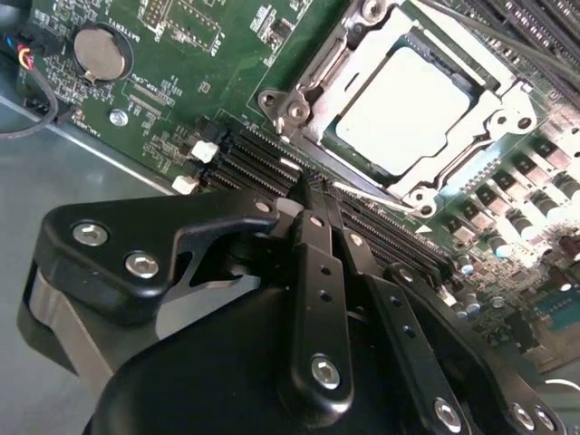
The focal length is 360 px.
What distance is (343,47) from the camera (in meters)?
0.134

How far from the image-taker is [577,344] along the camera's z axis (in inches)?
7.68

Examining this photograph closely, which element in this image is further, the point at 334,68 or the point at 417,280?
the point at 334,68

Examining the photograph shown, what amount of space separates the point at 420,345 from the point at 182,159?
135 millimetres

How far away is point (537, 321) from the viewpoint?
0.214 meters

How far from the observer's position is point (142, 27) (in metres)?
0.141

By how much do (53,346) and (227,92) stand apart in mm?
114

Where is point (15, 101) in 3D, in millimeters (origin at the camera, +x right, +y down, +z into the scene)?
(-120, -50, 156)

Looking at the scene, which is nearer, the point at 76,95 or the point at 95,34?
the point at 95,34

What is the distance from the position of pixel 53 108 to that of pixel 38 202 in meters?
0.040

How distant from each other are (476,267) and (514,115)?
87 mm

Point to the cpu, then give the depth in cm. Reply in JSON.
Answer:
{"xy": [412, 109], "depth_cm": 14.4}

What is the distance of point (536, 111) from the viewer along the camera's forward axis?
14.9cm

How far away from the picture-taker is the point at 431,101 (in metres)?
0.142

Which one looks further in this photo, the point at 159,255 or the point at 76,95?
the point at 76,95

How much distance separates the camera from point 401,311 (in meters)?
0.091

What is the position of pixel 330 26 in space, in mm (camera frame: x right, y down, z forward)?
(16, -72, 136)

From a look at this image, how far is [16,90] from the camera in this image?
15.8cm
